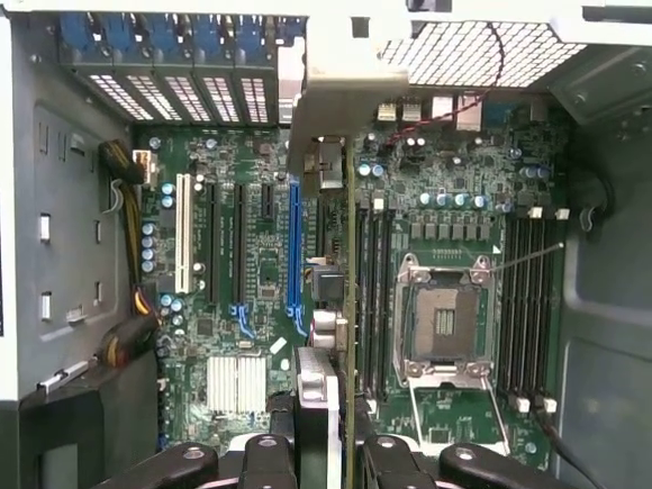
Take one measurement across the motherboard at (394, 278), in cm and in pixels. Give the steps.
Actual span ≈ 31.7 cm
Edges: (143, 266), (560, 287)
Apparent span = sqrt((560 - 143)^2 + (287 - 266)^2) = 418 px
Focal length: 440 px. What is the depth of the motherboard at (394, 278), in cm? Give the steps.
Depth = focal length * actual span / apparent span = 440 * 31.7 / 418 = 33.4 cm
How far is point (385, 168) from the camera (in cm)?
33.2
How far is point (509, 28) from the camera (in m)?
0.21
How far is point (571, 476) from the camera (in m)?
0.33
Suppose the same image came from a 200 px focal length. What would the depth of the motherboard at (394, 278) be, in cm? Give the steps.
Depth = focal length * actual span / apparent span = 200 * 31.7 / 418 = 15.2 cm
